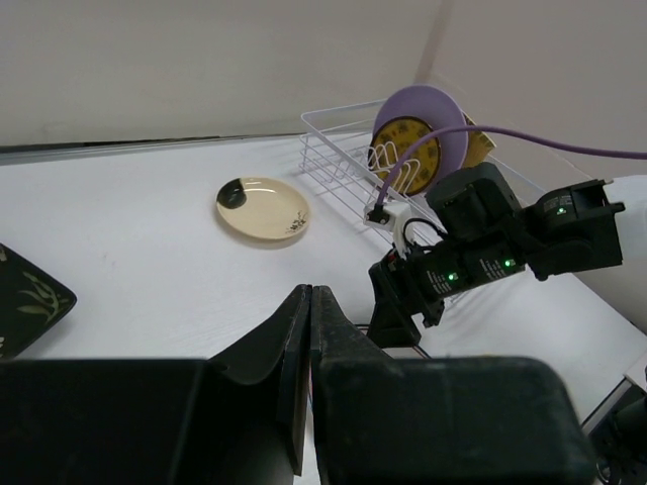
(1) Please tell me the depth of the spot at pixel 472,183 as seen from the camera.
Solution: 0.354 metres
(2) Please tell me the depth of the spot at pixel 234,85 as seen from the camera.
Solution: 0.730 metres
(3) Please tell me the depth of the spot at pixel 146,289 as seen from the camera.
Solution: 0.480 metres
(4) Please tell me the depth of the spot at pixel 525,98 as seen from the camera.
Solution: 0.806 metres
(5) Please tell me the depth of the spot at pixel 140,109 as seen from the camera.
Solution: 0.664 metres
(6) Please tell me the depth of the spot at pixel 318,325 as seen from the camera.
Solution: 0.099 metres
